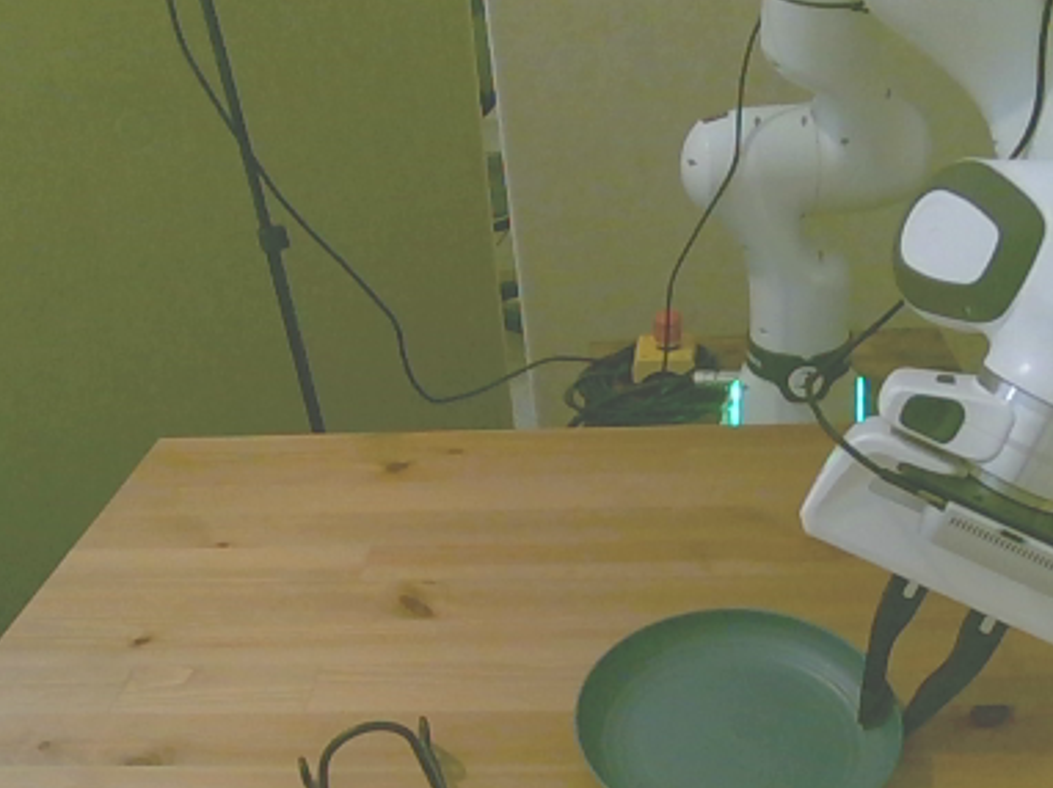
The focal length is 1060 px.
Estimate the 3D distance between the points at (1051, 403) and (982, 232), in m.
0.097
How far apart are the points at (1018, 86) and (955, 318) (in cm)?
20.8
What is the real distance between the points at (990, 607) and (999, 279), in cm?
18.0
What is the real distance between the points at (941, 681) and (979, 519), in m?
0.103
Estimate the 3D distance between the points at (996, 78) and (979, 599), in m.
0.343
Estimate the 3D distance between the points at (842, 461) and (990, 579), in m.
0.106
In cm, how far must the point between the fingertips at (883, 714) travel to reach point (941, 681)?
4.6
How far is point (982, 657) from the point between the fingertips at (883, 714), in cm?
7.4
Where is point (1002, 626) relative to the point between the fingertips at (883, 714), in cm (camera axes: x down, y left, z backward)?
-5.9, -5.7, 4.7
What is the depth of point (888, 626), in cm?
61.9
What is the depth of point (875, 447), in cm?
57.6
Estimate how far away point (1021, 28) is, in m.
0.658
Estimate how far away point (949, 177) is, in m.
0.576
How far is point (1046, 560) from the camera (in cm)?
58.0
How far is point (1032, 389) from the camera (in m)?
0.534
